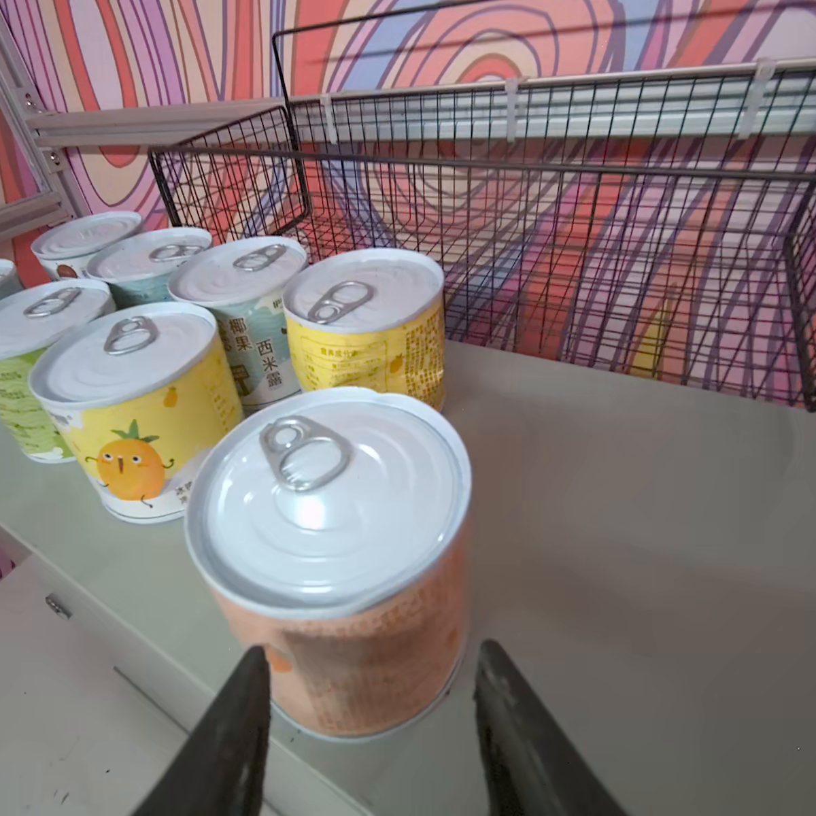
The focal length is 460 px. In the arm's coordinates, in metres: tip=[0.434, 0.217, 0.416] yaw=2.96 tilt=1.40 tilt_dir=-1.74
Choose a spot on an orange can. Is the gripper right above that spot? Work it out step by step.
Orange can: at (331, 552)
Going straight down, the gripper lands at: (379, 767)
Offset right in the image ≈ -0.006 m
Offset up in the image ≈ 0.020 m
Image right, in the arm's axes = (cos(yaw), sin(yaw)) = (cos(2.96), sin(2.96)) = (-0.984, 0.181)
Image up, in the arm's axes = (-sin(yaw), cos(yaw)) = (-0.181, -0.984)
Move = offset right · image right + offset up · image up = -0.006 · (-0.984, 0.181) + 0.020 · (-0.181, -0.984) = (0.002, -0.021) m
Goal = tip + move = (0.434, 0.217) + (0.002, -0.021) = (0.436, 0.196) m
Length of the move = √(0.002² + (-0.021)²) = 0.021 m
Lined up (within 0.02 m)? 0.021 ≥ 0.02, so no
